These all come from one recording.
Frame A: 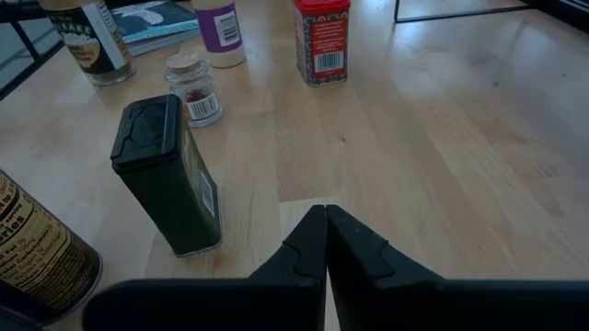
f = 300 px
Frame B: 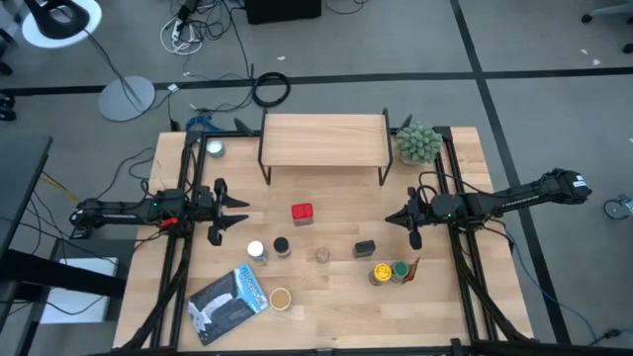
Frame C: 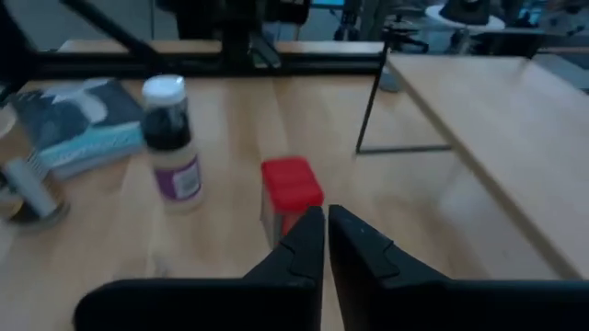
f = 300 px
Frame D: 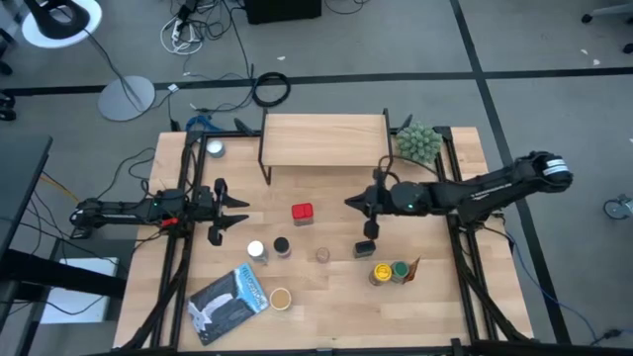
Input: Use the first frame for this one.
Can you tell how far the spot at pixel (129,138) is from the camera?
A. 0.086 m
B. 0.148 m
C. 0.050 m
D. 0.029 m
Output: B.
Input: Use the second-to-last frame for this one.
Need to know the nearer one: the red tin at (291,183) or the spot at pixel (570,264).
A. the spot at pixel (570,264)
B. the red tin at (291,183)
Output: A.
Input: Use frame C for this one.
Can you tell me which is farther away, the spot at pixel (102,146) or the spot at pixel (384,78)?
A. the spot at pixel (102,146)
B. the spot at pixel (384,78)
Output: B.
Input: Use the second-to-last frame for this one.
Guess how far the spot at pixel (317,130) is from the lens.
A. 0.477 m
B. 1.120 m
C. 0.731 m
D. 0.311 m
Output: A.
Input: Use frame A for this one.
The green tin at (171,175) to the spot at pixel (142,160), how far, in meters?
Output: 0.015 m
